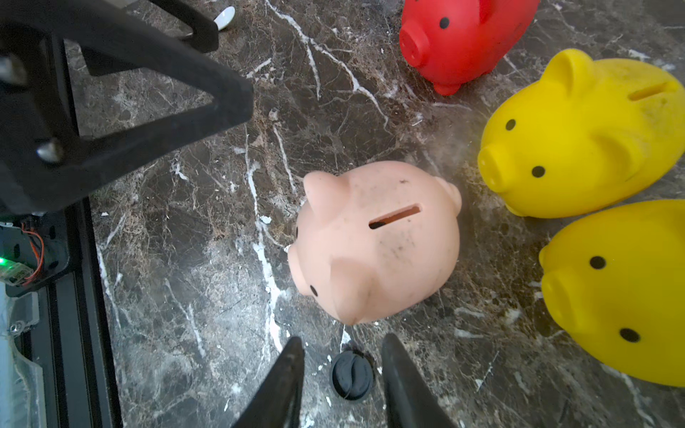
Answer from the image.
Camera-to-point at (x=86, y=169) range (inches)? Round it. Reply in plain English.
The point at (x=86, y=169) appears at a camera distance of 3 inches.
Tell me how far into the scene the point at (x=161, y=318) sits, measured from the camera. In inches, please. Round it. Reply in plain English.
From the lens, the point at (x=161, y=318) is about 9 inches away.
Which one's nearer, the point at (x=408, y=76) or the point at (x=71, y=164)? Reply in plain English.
The nearer to the camera, of the point at (x=408, y=76) and the point at (x=71, y=164), is the point at (x=71, y=164).
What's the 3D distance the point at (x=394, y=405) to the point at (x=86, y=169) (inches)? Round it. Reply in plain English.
The vector from the point at (x=394, y=405) to the point at (x=86, y=169) has a length of 5 inches.
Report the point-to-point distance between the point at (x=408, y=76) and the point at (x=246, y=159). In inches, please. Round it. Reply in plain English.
The 3D distance between the point at (x=408, y=76) and the point at (x=246, y=159) comes to 8 inches.
